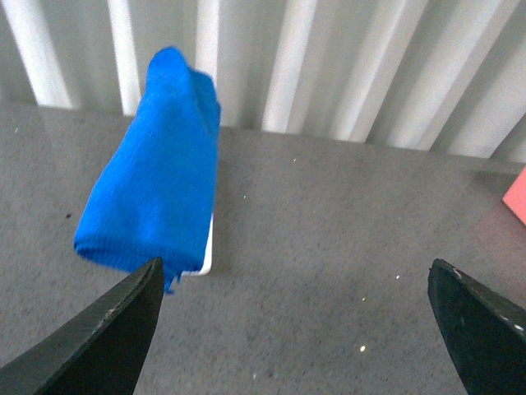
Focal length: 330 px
<question>how far to the blue towel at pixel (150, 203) from the fingertips</question>
<answer>Approx. 215 millimeters</answer>
